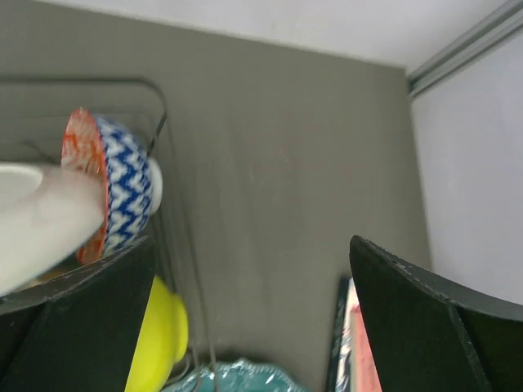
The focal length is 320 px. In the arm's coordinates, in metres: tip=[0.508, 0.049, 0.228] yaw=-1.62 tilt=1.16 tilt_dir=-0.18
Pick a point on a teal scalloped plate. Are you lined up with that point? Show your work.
Teal scalloped plate: pixel (242, 376)
Where the gripper would land, going straight down: (199, 266)
Offset right in the picture: about 0.047 m
Offset up in the picture: about -0.106 m
Picture right, in the arm's axes = (cos(yaw), sin(yaw)) = (cos(-1.62), sin(-1.62)) = (-0.049, -0.999)
Picture up, in the arm's axes = (-sin(yaw), cos(yaw)) = (0.999, -0.049)
Move = offset right * picture right + offset up * picture up = 0.047 * (-0.049, -0.999) + (-0.106) * (0.999, -0.049) = (-0.108, -0.042) m
New position = tip + move = (0.508, 0.049) + (-0.108, -0.042) = (0.400, 0.007) m
Length of the move = sqrt((-0.108)^2 + (-0.042)^2) = 0.116 m
Lined up (within 0.02 m)? 0.116 >= 0.02, so no
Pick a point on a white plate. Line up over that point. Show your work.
White plate: pixel (69, 206)
Where the gripper would land, going straight down: (199, 266)
Offset right in the picture: about -0.096 m
Offset up in the picture: about 0.027 m
Picture right, in the arm's axes = (cos(yaw), sin(yaw)) = (cos(-1.62), sin(-1.62)) = (-0.049, -0.999)
Picture up, in the arm's axes = (-sin(yaw), cos(yaw)) = (0.999, -0.049)
Move = offset right * picture right + offset up * picture up = -0.096 * (-0.049, -0.999) + 0.027 * (0.999, -0.049) = (0.032, 0.095) m
New position = tip + move = (0.508, 0.049) + (0.032, 0.095) = (0.540, 0.144) m
Length of the move = sqrt(0.032^2 + 0.095^2) = 0.100 m
Lined up to begin with (within 0.02 m)? 0.100 >= 0.02, so no
